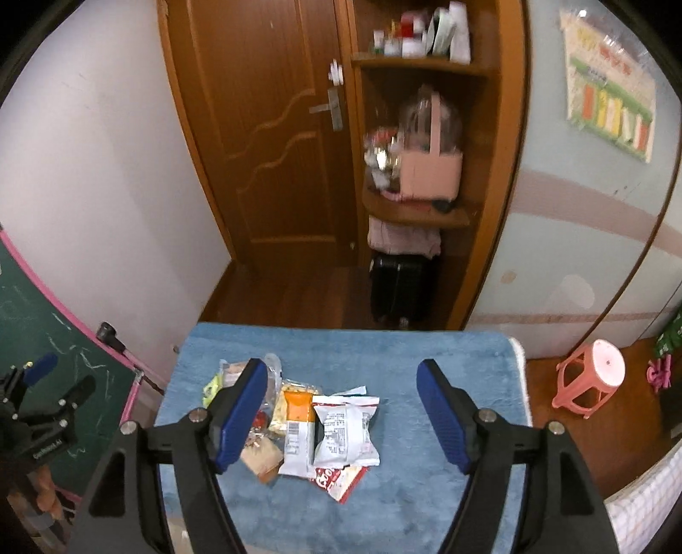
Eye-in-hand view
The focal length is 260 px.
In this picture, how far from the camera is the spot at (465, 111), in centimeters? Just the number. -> 49.2
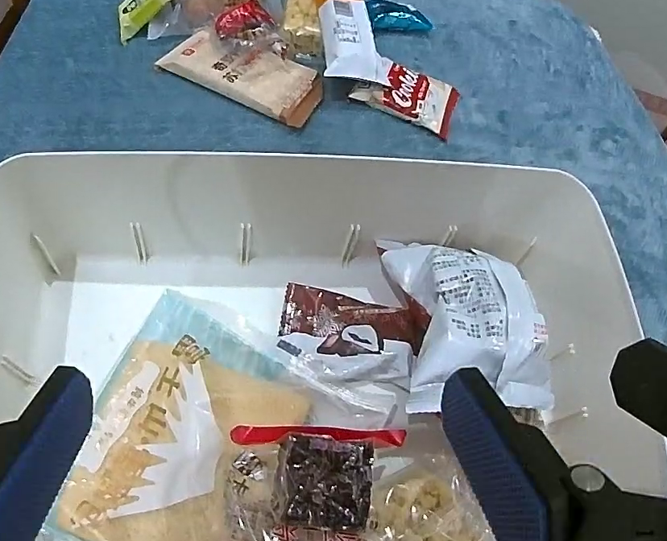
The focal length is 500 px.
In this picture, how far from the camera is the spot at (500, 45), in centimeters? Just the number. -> 45.4
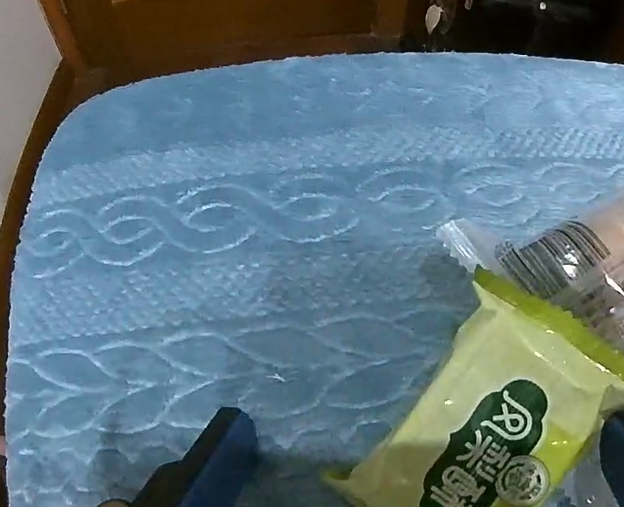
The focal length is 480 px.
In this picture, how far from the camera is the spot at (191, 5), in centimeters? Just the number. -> 106.0
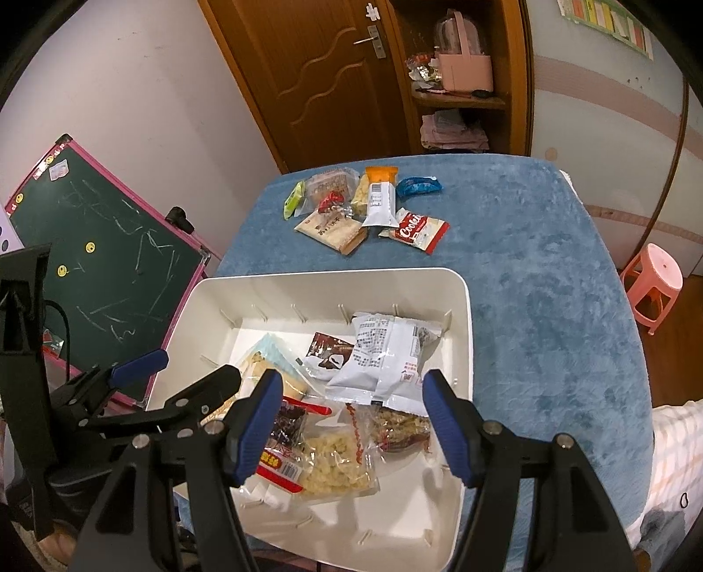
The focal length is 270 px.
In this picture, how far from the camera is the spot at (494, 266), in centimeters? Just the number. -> 30.3
